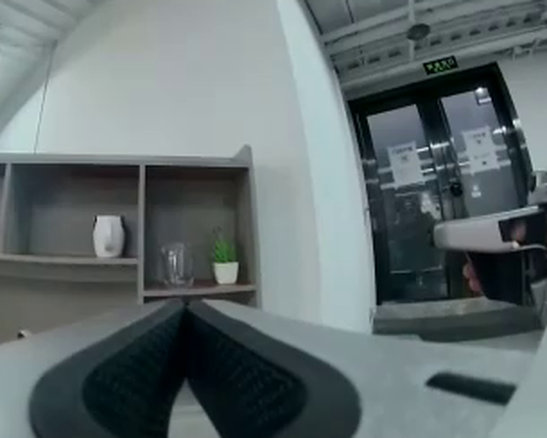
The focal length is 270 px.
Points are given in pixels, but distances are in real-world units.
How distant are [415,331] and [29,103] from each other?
4.347 m

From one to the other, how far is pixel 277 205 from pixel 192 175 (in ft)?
0.806

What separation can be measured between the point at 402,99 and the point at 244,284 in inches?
131.22

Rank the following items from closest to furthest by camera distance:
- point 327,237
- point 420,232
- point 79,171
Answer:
point 79,171
point 327,237
point 420,232

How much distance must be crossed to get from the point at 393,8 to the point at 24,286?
303.1cm

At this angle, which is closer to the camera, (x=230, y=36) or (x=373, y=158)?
(x=230, y=36)

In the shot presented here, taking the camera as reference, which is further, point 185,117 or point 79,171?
point 185,117

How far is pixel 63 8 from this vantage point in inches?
48.70

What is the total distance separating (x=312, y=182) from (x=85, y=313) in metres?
0.670

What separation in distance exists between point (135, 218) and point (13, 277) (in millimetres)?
365

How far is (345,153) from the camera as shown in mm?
1535

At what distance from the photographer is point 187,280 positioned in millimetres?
608

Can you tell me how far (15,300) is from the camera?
47.8 centimetres

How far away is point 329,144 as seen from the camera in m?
1.060

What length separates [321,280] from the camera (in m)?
0.719

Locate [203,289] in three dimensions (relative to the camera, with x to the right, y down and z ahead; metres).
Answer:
(-0.145, 0.158, 0.580)

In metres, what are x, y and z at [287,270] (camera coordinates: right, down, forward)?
(0.039, 0.134, 0.739)

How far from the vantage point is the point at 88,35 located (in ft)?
4.191

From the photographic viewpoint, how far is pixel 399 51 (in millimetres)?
2658

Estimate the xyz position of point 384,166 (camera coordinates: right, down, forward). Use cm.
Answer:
(130.1, -57.2, 318.0)

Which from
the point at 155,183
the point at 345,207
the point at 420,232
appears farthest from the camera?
the point at 420,232

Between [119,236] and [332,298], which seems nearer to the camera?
[119,236]

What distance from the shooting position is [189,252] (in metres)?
0.632
